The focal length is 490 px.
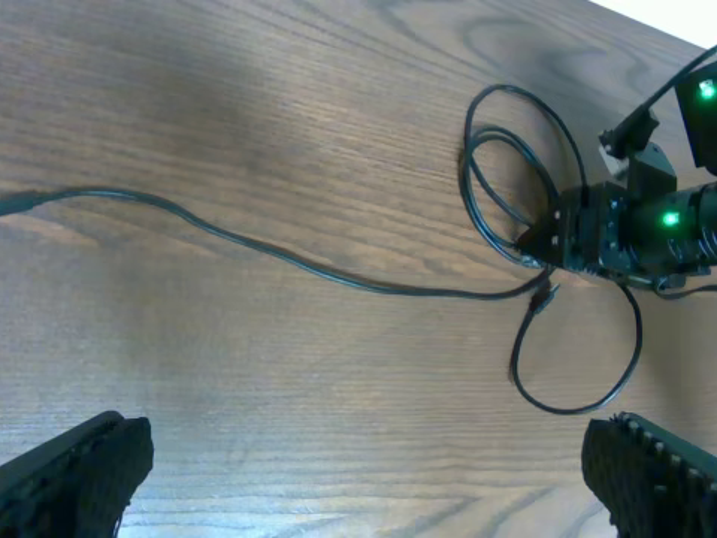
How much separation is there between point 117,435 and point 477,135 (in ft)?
1.418

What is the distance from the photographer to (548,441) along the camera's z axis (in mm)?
423

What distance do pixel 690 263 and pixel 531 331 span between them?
147mm

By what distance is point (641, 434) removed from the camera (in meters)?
0.079

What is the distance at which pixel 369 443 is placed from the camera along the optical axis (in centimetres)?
36.0

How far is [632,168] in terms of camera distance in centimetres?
36.9

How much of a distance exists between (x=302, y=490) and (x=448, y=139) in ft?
1.039

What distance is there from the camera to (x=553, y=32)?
1.736 feet

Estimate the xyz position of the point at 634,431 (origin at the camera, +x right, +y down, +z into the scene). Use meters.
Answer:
(0.047, 0.028, 0.081)

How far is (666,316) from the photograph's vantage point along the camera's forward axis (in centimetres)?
51.4

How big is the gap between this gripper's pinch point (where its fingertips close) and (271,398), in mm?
258

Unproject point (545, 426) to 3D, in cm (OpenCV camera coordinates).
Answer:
(16.7, 14.0, 42.4)

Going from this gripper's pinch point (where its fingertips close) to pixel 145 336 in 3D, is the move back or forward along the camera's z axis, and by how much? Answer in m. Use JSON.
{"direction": "forward", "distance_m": 0.221}

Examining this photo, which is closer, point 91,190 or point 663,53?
point 91,190

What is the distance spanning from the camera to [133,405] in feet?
1.004

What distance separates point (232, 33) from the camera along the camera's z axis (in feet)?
1.249

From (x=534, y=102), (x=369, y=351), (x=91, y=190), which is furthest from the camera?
(x=534, y=102)

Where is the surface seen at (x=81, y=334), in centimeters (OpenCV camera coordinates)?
(-17.1, 4.0, 30.2)

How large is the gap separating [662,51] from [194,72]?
580 mm

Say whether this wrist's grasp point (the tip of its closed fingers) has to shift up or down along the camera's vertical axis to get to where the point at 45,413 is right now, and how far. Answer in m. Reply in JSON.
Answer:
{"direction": "down", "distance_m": 0.051}

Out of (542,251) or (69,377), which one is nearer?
(69,377)

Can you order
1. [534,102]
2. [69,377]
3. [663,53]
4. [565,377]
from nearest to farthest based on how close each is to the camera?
[69,377]
[565,377]
[534,102]
[663,53]

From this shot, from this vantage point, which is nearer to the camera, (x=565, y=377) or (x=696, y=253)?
(x=696, y=253)

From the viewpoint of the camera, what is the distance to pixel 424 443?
0.377 m

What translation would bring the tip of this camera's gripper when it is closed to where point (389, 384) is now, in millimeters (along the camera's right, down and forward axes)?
(22, 56, 280)

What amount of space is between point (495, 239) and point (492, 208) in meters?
0.031

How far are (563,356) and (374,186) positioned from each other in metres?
0.238
